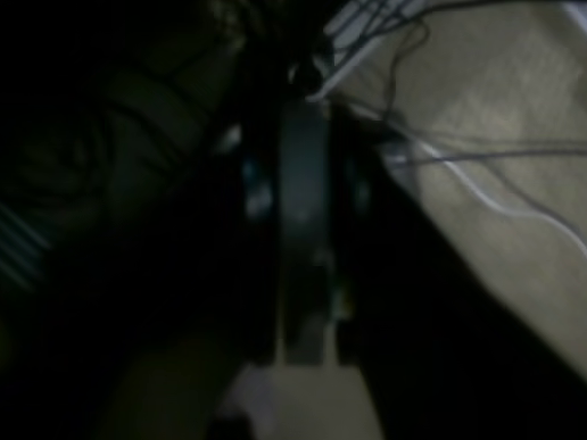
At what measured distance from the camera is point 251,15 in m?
0.69

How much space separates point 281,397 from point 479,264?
377 millimetres

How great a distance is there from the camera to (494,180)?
0.80 meters

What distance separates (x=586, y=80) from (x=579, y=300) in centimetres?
31.3

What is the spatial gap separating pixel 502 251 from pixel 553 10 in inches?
12.71

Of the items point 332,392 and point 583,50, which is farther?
point 332,392

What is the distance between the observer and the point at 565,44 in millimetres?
704

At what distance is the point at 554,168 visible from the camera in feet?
2.56

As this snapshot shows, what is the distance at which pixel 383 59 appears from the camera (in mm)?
752

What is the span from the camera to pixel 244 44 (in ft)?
2.33

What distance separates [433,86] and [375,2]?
14.1cm

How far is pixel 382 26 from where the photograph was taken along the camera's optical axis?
2.251 feet

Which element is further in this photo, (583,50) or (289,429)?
(289,429)

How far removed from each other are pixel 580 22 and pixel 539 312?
16.15 inches

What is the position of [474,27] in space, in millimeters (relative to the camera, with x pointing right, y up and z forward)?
(215, 228, 714)

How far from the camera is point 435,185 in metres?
0.82

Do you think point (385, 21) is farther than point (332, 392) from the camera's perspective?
No

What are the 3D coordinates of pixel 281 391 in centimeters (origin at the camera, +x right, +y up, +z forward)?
(-1.8, -26.7, 99.4)

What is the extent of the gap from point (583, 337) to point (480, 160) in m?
0.31

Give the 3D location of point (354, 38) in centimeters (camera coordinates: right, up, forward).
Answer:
(6.9, 20.7, 68.8)

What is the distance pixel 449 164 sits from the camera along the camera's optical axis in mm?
801
